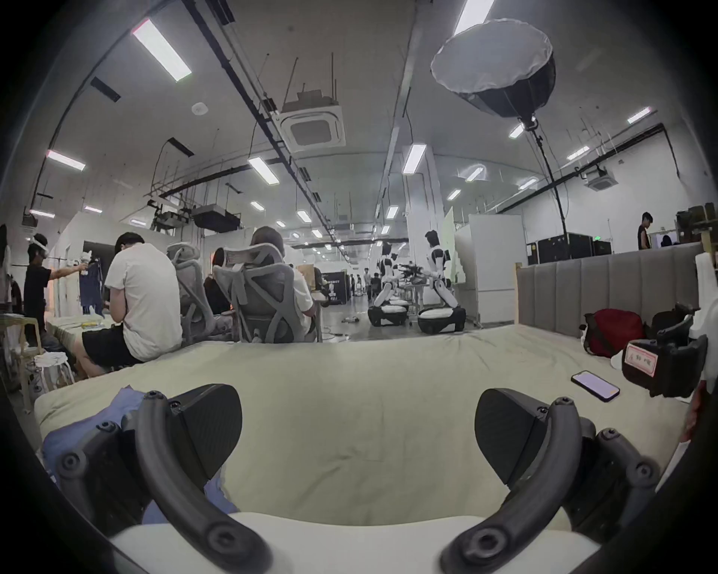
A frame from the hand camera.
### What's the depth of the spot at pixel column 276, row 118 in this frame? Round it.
229 centimetres.

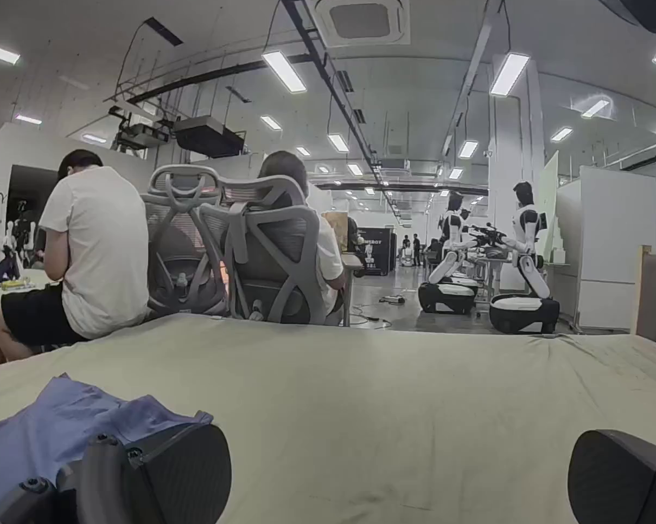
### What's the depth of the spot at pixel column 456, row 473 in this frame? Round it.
31 centimetres.

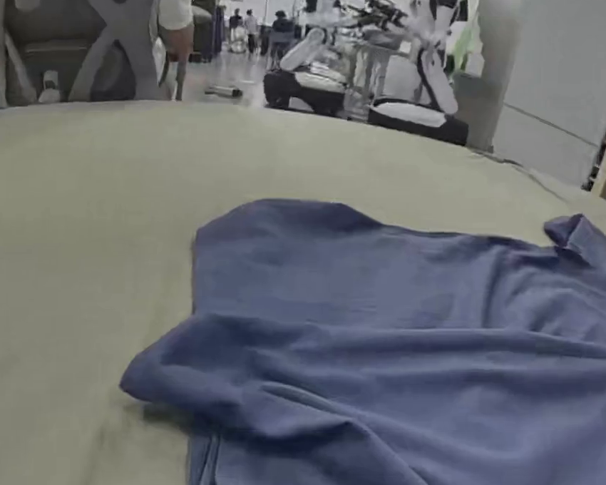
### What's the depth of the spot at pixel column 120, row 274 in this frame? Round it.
26 centimetres.

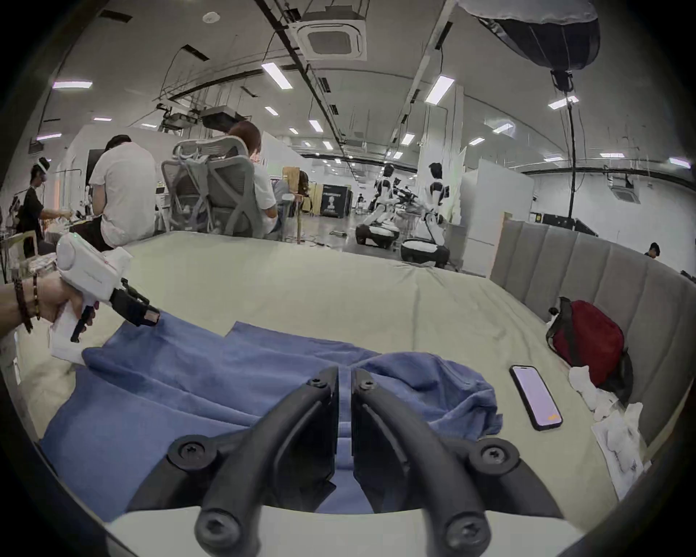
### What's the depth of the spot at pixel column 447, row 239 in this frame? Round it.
331 centimetres.

